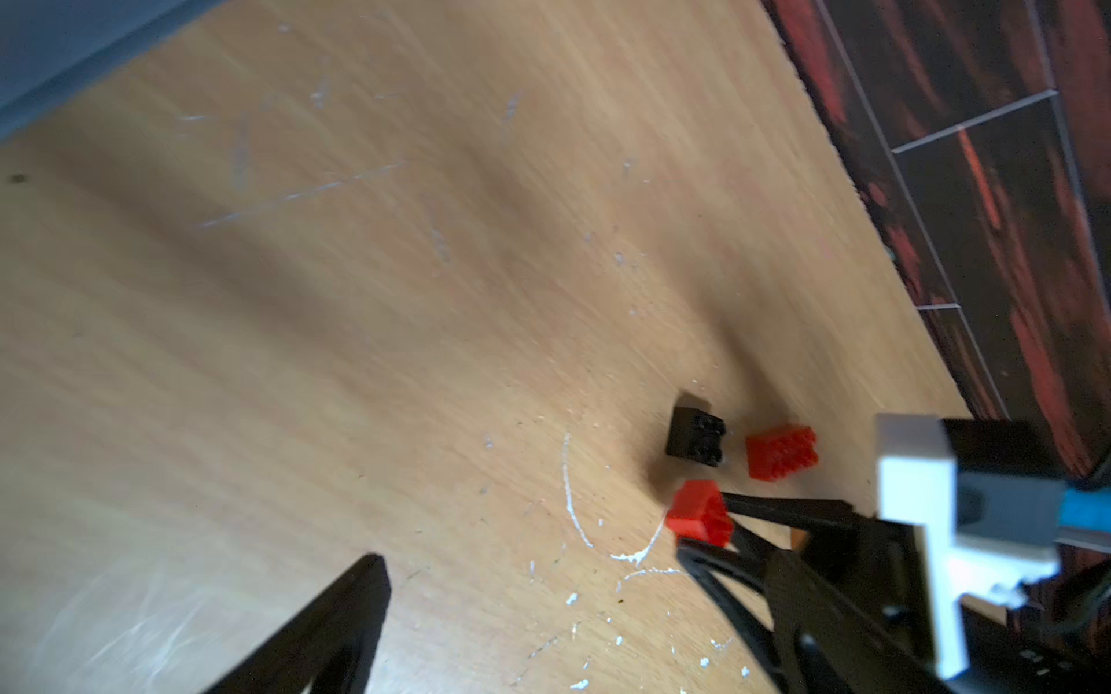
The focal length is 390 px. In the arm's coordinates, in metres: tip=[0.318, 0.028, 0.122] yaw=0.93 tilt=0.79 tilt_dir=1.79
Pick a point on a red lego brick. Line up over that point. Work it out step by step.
Red lego brick: pixel (700, 519)
Where the gripper would land: (439, 481)
Error right in the picture ≈ 0.121 m
Error up in the picture ≈ -0.021 m
Picture right, in the arm's axes = (cos(yaw), sin(yaw)) = (cos(0.93), sin(0.93)) = (0.598, 0.802)
Picture up, in the arm's axes = (-sin(yaw), cos(yaw)) = (-0.802, 0.598)
Move = error right × picture right + error up × picture up = 0.121 × (0.598, 0.802) + (-0.021) × (-0.802, 0.598) = (0.089, 0.084) m
Goal = tip + move = (0.318, 0.028) + (0.089, 0.084) = (0.407, 0.112) m
Length of the move = √(0.089² + 0.084²) = 0.122 m
Lined up already (within 0.02 m)? 0.122 ≥ 0.02, so no
